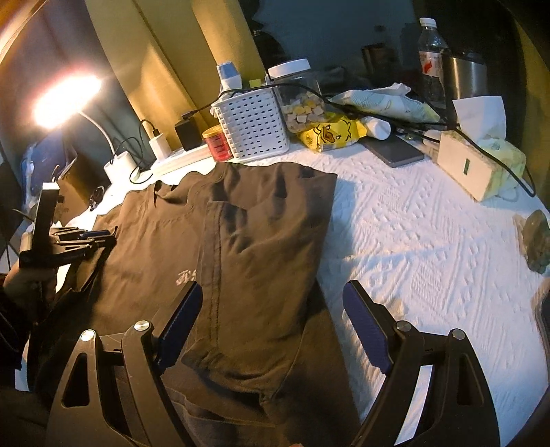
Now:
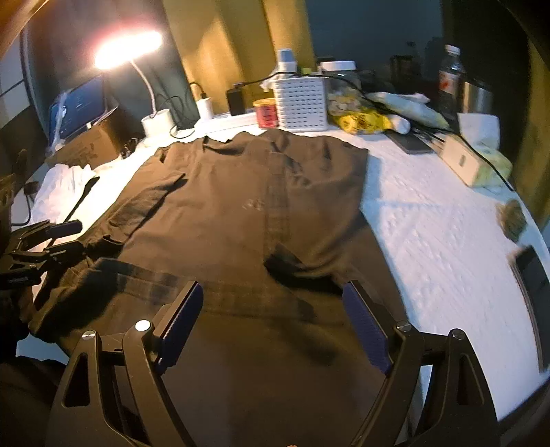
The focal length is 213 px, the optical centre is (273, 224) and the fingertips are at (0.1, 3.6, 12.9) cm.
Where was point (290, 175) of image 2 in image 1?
[226, 237]
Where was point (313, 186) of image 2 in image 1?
[253, 250]
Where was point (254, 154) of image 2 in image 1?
[196, 203]
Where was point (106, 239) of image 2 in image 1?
[62, 317]
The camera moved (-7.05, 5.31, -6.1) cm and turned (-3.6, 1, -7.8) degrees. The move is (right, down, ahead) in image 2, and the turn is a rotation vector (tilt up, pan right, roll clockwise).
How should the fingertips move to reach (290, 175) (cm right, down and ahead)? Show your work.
In image 1: (226, 237)
Lens distortion: small
With the camera's turn undone = (226, 237) rotated by (3.6, -1, 7.8) degrees = (222, 217)
Shift in x = 222 − 290 = -68 px
Pixels from centre = 222 − 273 = -51 px
Depth = (focal length × move right − pixels from centre × move ahead) ÷ shift = (213 × (-7.05) − (-51) × (-6.1)) ÷ (-68) = (-1501.65 − 311.1) ÷ (-68) = -1812.75 ÷ (-68) = 26.7 cm
Right of the camera ≈ 2.2 cm
Down from the camera ≈ -6.3 cm
From the fingertips = (right, down, depth) − fingertips = (2.2, -6.3, 26.7) − (0.1, 3.6, 12.9) = (2.1, -9.9, 13.8) cm
Between the fingers? no
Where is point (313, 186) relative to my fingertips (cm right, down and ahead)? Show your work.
In image 1: (253, 250)
Lens distortion: small
With the camera's turn undone = (253, 250) rotated by (3.6, -1, 7.8) degrees = (247, 233)
Shift in x = 247 − 313 = -66 px
Pixels from centre = 247 − 273 = -26 px
Depth = (focal length × move right − pixels from centre × move ahead) ÷ shift = (213 × (-7.05) − (-26) × (-6.1)) ÷ (-66) = (-1501.65 − 158.6) ÷ (-66) = -1660.25 ÷ (-66) = 25.2 cm
Right of the camera ≈ 4.9 cm
Down from the camera ≈ -4.7 cm
From the fingertips = (right, down, depth) − fingertips = (4.9, -4.7, 25.2) − (0.1, 3.6, 12.9) = (4.8, -8.3, 12.3) cm
Between the fingers? no
